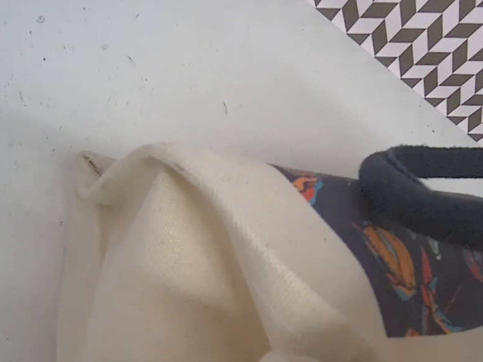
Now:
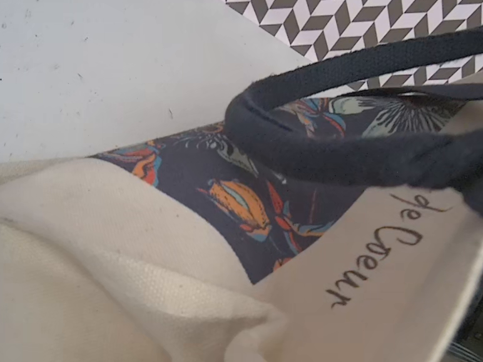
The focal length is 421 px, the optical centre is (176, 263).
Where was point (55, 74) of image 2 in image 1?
[110, 61]
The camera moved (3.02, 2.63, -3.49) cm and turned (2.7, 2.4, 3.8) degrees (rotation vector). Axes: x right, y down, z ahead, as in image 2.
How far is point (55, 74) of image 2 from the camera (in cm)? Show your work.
In image 1: (110, 61)
Lens distortion: small, but non-square pixels can throw off triangulation
Depth ≈ 36.0 cm
